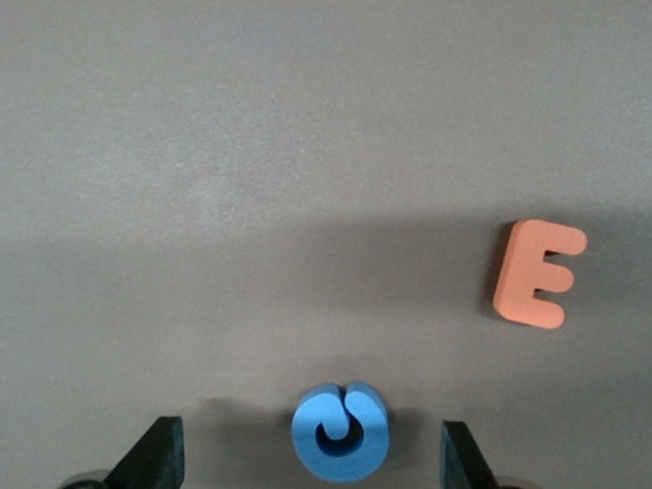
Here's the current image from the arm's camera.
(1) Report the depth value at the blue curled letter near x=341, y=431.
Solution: 15.4 centimeters
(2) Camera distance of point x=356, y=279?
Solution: 15.7 centimeters
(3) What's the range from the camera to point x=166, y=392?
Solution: 16.7 centimeters
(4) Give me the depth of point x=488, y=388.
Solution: 15.5 centimeters
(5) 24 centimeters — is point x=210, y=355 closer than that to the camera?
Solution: Yes
